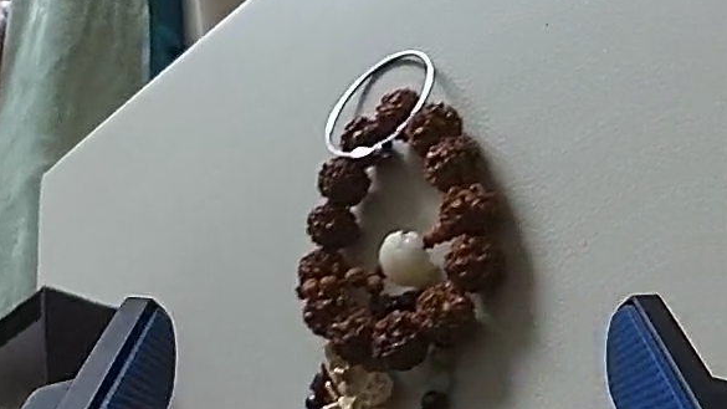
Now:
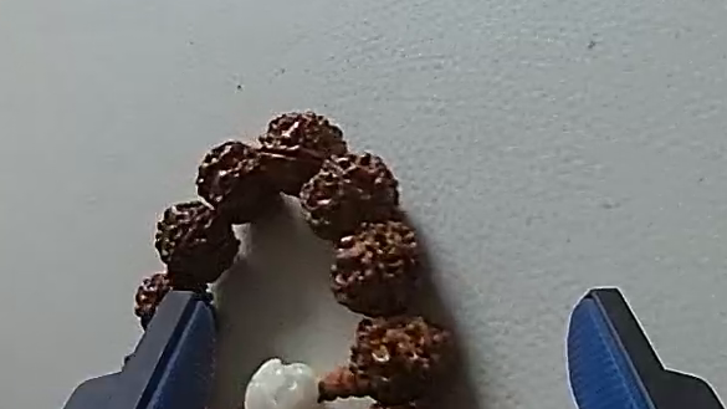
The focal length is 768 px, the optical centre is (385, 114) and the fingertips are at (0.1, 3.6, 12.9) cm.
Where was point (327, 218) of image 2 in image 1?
[418, 139]
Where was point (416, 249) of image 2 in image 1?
[473, 144]
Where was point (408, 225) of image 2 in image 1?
[467, 134]
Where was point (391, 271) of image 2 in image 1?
[460, 158]
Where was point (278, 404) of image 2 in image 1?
[400, 251]
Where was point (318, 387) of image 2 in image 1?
[423, 240]
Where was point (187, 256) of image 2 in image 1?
[337, 187]
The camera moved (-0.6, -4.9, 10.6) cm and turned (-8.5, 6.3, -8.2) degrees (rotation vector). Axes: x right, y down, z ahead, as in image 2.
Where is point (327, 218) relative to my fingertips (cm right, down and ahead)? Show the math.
Match in image 1: (418, 139)
Lens distortion: small
Without the rotation = (418, 139) rotated by (8.5, -6.3, 8.2) degrees = (338, 23)
Disparity in y = 23 - 218 = -195 px
Pixels from centre = 23 - 114 = -91 px
Depth = (focal length × move down - pixels from centre × move ahead) / disparity = (768 × (-4.9) - (-91) × 10.6) / (-195) = (-3763.2 - (-964.6)) / (-195) = -2798.6 / (-195) = 14.4 cm
Right of the camera = (x - centre x) × depth / focal length = (327 - 385) × 14.4 / 768 = -1.1 cm
Down from the camera = (y - centre y) × depth / focal length = (218 - 114) × 14.4 / 768 = 2.0 cm
From the fingertips = (right, down, depth) - fingertips = (-1.1, 2.0, 14.4) - (0.1, 3.6, 12.9) = (-1.2, -1.6, 1.5) cm
Between the fingers? no
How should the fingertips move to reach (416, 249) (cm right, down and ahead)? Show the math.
Match in image 1: (473, 144)
Lens distortion: small
Without the rotation = (473, 144) rotated by (8.5, -6.3, 8.2) degrees = (391, 36)
Disparity in y = 36 - 249 = -213 px
Pixels from centre = 36 - 114 = -78 px
Depth = (focal length × move down - pixels from centre × move ahead) / disparity = (768 × (-4.9) - (-78) × 10.6) / (-213) = (-3763.2 - (-826.8)) / (-213) = -2936.4 / (-213) = 13.8 cm
Right of the camera = (x - centre x) × depth / focal length = (416 - 385) × 13.8 / 768 = 0.6 cm
Down from the camera = (y - centre y) × depth / focal length = (249 - 114) × 13.8 / 768 = 2.4 cm
From the fingertips = (right, down, depth) - fingertips = (0.6, 2.4, 13.8) - (0.1, 3.6, 12.9) = (0.5, -1.2, 0.9) cm
Between the fingers? maybe
